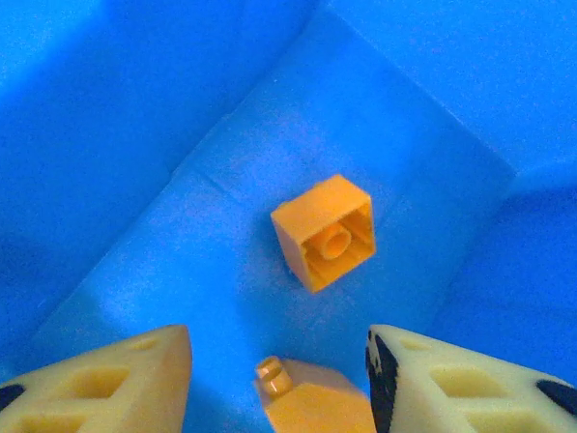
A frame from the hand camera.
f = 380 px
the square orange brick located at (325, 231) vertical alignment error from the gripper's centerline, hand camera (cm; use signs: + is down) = -0.4
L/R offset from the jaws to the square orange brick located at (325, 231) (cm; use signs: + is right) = 1.7
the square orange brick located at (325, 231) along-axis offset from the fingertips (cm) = 4.7
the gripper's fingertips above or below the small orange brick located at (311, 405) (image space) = above
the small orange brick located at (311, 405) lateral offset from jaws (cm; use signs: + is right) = 1.2
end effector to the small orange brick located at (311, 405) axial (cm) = 1.7
